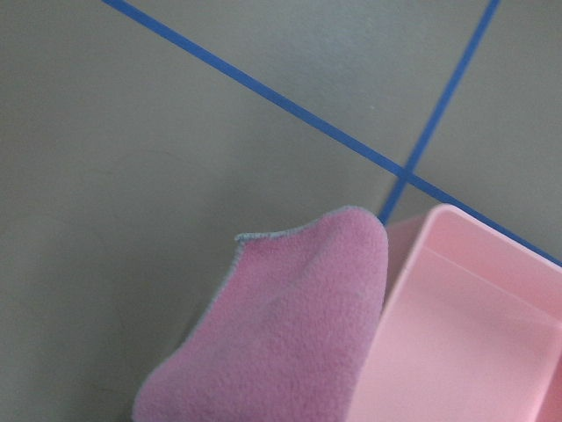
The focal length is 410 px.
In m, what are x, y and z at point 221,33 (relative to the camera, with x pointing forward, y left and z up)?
(0.366, 0.054, 0.159)

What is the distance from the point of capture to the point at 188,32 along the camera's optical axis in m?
0.361

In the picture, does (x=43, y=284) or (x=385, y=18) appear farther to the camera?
(x=385, y=18)

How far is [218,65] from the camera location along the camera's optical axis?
362 mm

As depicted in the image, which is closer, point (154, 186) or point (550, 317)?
point (154, 186)

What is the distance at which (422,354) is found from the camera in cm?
36.8

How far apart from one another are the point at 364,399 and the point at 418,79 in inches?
11.85

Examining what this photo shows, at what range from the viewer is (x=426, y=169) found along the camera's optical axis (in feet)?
1.269

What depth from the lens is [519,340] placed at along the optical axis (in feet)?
1.264

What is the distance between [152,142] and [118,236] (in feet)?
0.276

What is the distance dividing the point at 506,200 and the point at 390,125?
138mm

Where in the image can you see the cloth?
(289,334)

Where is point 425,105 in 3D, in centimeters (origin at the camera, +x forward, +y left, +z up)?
(39.3, -13.9, 10.0)

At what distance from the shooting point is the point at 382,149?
1.251 ft

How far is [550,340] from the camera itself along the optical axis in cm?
39.1

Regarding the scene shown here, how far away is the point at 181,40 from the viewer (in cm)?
35.9

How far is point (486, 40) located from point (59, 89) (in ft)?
1.335

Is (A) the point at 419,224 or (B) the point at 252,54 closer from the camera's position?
(A) the point at 419,224
